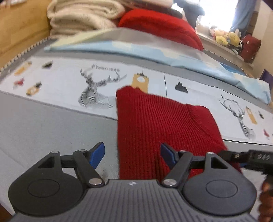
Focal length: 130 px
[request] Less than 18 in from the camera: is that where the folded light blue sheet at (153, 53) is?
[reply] No.
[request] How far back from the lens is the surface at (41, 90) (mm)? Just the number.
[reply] 392
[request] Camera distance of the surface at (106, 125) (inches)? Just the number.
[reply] 13.2
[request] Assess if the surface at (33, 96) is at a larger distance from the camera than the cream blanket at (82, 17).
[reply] No.
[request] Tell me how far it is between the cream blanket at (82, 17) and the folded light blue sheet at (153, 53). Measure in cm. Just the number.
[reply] 56.4
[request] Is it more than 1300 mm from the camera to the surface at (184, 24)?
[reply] No.
